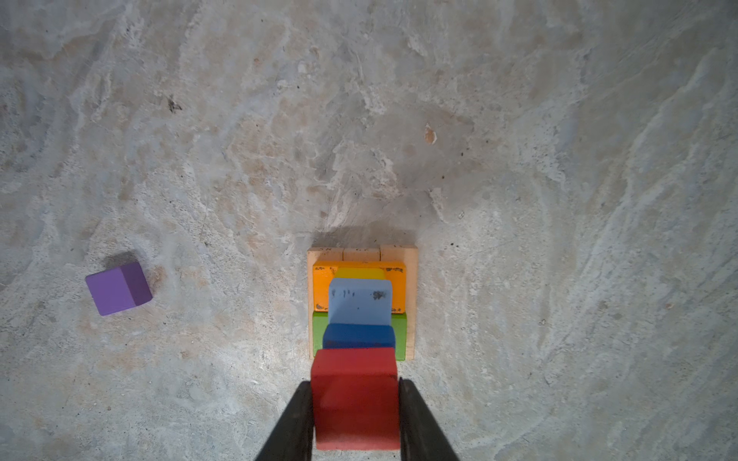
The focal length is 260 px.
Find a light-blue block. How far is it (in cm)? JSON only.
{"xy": [359, 298], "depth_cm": 11.7}
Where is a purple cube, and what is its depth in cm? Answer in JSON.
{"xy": [119, 287], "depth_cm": 18.5}
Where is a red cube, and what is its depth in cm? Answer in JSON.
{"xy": [352, 375], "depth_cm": 9.0}
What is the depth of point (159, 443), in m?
0.223
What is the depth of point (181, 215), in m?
0.190
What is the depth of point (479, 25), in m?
0.161
